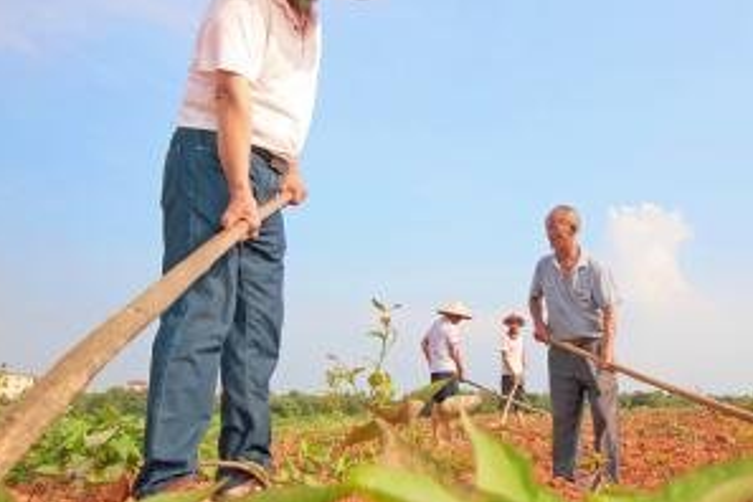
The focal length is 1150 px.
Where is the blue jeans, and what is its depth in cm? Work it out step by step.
Pixel: (214, 320)
Edge pixels: (196, 470), (214, 135)
Apparent size = √((214 − 196)² + (470 − 135)²) = 335 px
Actual size ≈ 96.4 cm
Depth = focal length × actual size ÷ apparent size = 1150 × 96.4 ÷ 335 = 330.9 cm
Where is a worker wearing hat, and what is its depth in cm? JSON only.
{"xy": [244, 176], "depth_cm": 314.1}
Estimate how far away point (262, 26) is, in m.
3.34
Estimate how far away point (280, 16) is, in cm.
343.1
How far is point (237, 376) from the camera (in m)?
3.50
